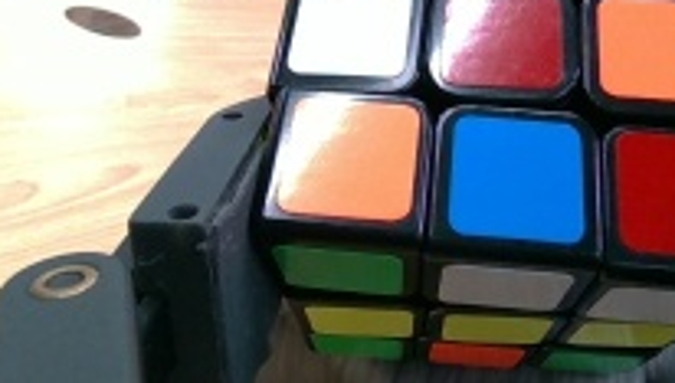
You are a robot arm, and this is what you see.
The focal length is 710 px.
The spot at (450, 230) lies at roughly 85 millimeters from the camera.
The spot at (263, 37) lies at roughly 573 millimeters from the camera.
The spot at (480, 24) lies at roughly 96 millimeters from the camera.
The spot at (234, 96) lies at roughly 461 millimeters from the camera.
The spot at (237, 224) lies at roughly 82 millimeters from the camera.
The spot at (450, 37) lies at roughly 96 millimeters from the camera.
